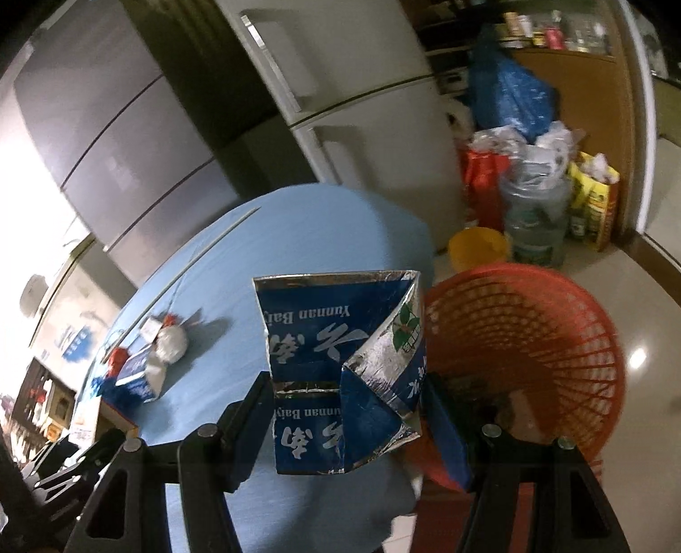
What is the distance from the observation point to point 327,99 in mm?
716

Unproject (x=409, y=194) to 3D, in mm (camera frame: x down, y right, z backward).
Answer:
(-299, 247, -948)

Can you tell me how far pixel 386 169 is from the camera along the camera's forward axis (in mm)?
879

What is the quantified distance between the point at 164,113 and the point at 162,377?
0.746 meters

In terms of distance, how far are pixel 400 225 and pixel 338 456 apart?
30.6 cm

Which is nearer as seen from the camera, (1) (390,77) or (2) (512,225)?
(1) (390,77)

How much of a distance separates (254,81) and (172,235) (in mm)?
949

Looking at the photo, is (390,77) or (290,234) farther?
(390,77)

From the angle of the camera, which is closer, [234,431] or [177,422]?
[234,431]

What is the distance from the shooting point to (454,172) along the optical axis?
930 millimetres

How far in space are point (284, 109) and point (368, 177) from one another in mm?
356

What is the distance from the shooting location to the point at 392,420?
0.098 meters

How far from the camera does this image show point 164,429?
0.240 m

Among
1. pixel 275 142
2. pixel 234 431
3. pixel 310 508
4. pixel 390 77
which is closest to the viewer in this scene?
pixel 234 431

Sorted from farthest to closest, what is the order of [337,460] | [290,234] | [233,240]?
[233,240]
[290,234]
[337,460]

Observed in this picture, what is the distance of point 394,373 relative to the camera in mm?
102

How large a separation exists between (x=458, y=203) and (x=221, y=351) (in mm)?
1002

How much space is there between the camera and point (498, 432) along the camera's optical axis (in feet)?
0.217

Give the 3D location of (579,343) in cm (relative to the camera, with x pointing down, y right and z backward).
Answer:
(6.5, 26.0, -21.1)

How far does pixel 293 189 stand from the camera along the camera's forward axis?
0.627 m

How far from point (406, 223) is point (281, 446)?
1.070 feet

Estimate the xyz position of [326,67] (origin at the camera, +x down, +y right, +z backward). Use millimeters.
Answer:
(-632, -43, -656)

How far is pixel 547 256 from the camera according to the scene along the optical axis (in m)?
0.756
